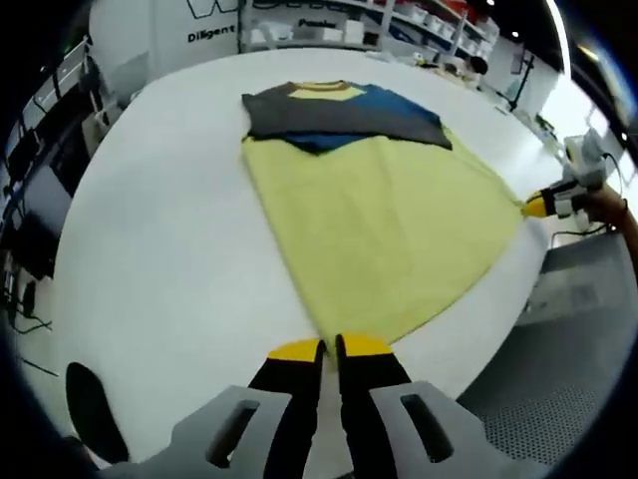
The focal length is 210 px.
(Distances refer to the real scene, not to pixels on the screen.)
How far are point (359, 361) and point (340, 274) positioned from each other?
0.073m

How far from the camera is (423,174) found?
22.0 cm

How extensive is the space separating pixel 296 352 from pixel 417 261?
0.117 meters

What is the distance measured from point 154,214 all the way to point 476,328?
30.8cm

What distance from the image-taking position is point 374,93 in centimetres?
34.8

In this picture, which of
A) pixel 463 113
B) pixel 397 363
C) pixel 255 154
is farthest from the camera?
pixel 463 113

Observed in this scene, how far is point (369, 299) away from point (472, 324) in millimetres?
95

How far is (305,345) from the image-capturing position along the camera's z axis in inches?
3.65

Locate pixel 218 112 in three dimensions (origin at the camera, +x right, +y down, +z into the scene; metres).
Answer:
(-0.168, -0.204, 0.267)

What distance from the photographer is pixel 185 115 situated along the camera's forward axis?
267 mm

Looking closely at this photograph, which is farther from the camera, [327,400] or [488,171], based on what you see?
[488,171]

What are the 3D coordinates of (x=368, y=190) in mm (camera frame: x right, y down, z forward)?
(42, -46, 193)

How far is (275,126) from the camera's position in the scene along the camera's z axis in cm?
22.7

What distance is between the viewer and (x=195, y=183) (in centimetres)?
18.1

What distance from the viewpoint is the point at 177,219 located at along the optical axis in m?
0.157

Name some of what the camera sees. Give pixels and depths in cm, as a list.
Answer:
- dark grey panel [319, 111]: 26.6 cm
- white table [159, 239]: 14.4 cm
- T-shirt [384, 221]: 17.5 cm

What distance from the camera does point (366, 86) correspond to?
1.224ft

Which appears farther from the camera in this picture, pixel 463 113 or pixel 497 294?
pixel 463 113
